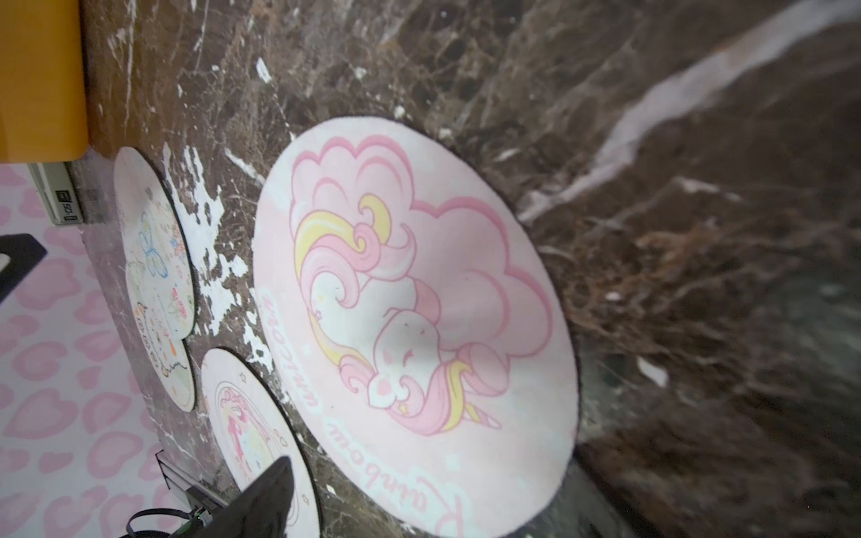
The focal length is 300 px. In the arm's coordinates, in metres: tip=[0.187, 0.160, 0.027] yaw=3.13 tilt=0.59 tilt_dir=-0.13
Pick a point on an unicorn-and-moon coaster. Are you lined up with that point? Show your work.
Unicorn-and-moon coaster: pixel (414, 323)
Spot straight below the gripper: (461, 394)
Offset right in the picture: about -0.023 m
Offset up in the picture: about 0.020 m
Picture right, in the arm's axes = (cos(yaw), sin(yaw)) = (cos(3.13), sin(3.13)) = (-1.000, 0.012)
Picture up, in the arm's axes = (-sin(yaw), cos(yaw)) = (-0.012, -1.000)
Move = offset right * picture right + offset up * picture up = -0.023 * (-1.000, 0.012) + 0.020 * (-0.012, -1.000) = (0.023, -0.020) m
Target = tip + move = (0.187, 0.160) + (0.023, -0.020) = (0.210, 0.140) m
Distance to move = sqrt(0.023^2 + (-0.020)^2) = 0.030 m
Lined up (within 0.02 m)? 0.030 >= 0.02, so no
